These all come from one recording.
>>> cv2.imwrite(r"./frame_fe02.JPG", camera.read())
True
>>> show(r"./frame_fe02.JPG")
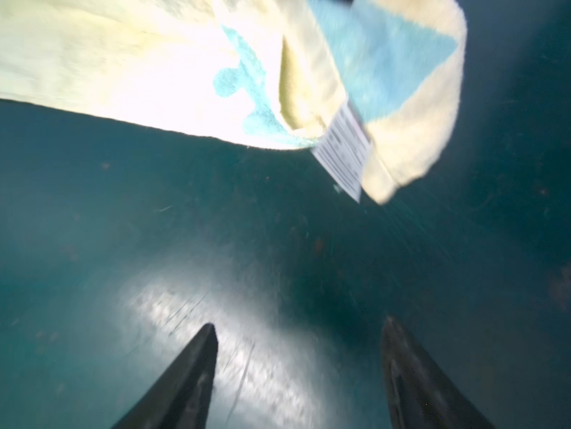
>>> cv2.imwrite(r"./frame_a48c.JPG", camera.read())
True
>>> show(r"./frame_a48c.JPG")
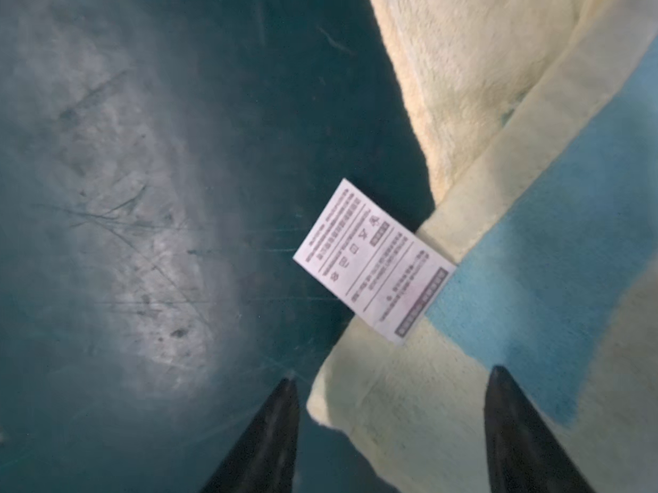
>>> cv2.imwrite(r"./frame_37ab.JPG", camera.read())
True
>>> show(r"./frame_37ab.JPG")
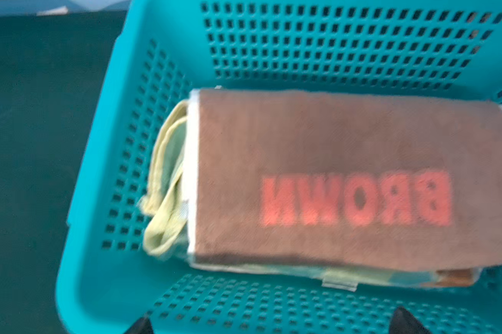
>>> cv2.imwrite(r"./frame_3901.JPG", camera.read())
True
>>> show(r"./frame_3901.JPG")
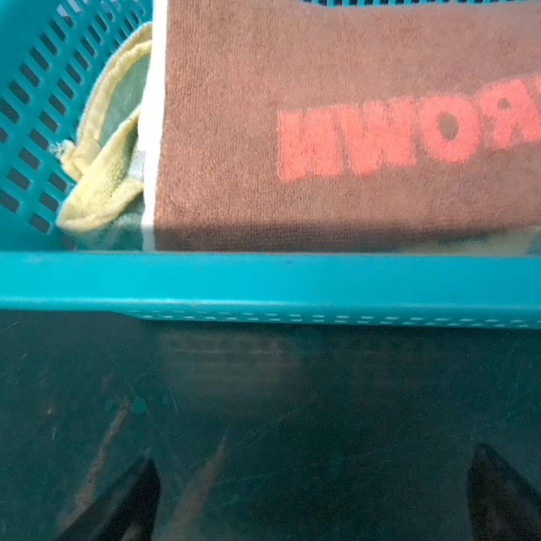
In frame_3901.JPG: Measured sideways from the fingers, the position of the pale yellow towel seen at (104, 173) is 3 inches to the left.
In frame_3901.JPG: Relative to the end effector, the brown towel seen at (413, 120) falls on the right.
